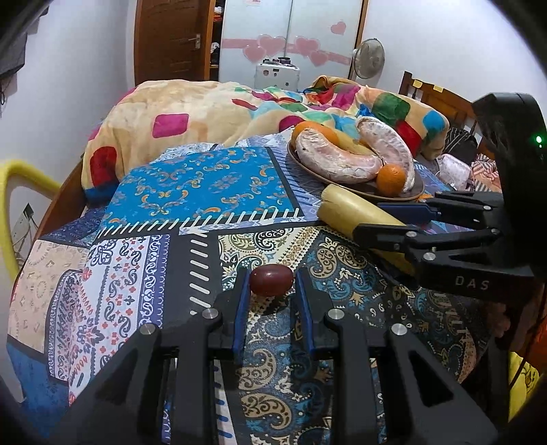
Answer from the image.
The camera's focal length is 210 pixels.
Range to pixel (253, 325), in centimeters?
Roughly 11.3 centimeters from the viewpoint.
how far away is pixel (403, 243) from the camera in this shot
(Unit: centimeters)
It's about 11.5 centimeters away.
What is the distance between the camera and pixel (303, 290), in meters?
Roughly 0.097 meters from the viewpoint.
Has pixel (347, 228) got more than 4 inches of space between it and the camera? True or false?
true
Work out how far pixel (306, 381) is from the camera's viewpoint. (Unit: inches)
3.4 inches.
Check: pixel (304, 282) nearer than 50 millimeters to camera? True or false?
false
